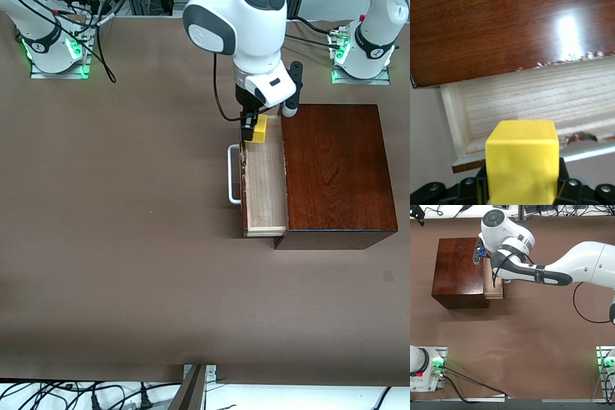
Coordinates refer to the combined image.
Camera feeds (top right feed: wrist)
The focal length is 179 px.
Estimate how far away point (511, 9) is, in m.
0.185
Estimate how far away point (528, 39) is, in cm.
18.9
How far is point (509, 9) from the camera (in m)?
0.185
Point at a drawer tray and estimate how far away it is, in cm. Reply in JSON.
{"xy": [565, 101], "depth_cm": 28.6}
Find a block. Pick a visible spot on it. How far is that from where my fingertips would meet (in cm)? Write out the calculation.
Where the fingertips would meet: pixel (526, 166), depth: about 16.4 cm
Block: pixel (522, 162), depth: about 11.9 cm
Ahead = object depth - fingertip depth = 11.9 - 16.4 = -4.5 cm
Right of the fingertips: about 0.0 cm
Down from the fingertips: about -2.0 cm
Straight-line distance = sqrt(ahead^2 + right^2 + down^2) = sqrt((-4.5)^2 + 0.0^2 + (-2.0)^2) = 4.9 cm
